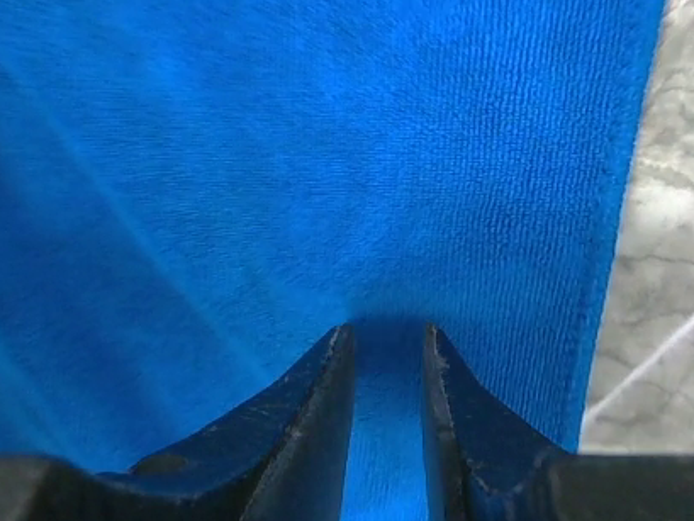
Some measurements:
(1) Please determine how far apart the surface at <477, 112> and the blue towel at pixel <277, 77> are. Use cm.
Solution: 4.2 centimetres.
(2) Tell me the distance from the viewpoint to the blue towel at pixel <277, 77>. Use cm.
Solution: 13.8 centimetres.
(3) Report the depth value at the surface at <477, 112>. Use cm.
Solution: 12.9 centimetres.
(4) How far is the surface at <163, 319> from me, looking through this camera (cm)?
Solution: 17.3 centimetres.
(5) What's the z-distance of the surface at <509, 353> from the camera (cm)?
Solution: 14.7 centimetres.
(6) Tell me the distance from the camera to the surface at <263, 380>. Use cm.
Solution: 17.0 centimetres.
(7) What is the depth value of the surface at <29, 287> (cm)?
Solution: 18.1 centimetres.
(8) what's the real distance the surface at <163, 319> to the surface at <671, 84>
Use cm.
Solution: 12.8 centimetres.
